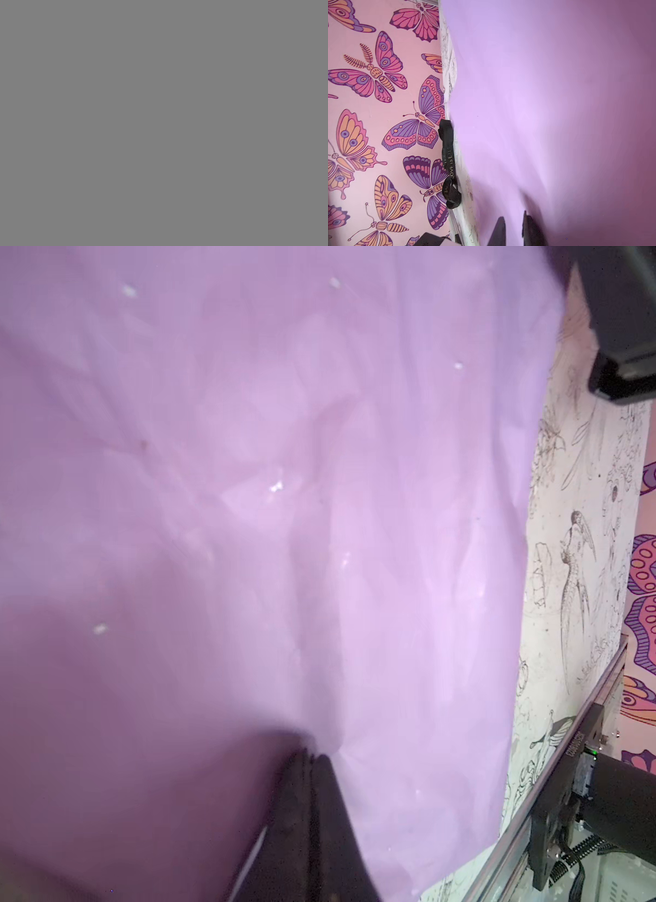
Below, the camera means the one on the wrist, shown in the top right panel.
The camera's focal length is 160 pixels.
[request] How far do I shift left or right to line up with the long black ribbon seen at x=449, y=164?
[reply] Left: 18.8 centimeters
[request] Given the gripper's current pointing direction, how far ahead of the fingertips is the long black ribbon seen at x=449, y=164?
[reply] 32.6 centimeters
